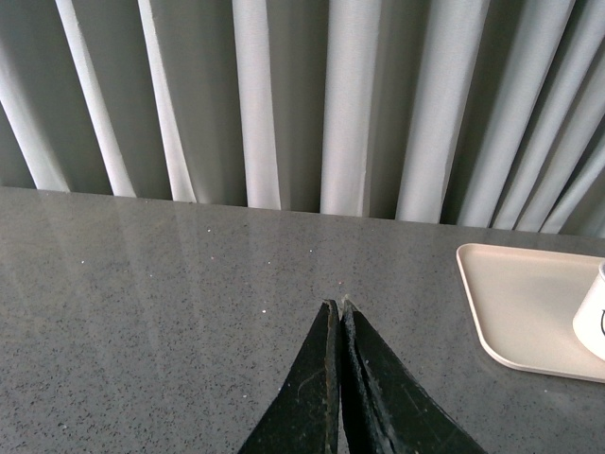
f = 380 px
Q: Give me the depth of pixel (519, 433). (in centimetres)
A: 32.3 cm.
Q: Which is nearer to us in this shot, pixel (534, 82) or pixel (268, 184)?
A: Pixel (534, 82).
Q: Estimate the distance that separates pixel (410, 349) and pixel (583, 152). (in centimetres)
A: 40.8 cm.
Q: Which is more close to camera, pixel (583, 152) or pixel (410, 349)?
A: Pixel (410, 349).
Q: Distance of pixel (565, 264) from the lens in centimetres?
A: 53.7 cm.
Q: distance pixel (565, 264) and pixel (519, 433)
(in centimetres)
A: 31.4 cm.
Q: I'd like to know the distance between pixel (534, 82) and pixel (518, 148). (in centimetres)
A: 9.8 cm.
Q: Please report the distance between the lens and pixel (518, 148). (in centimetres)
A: 54.5 cm.
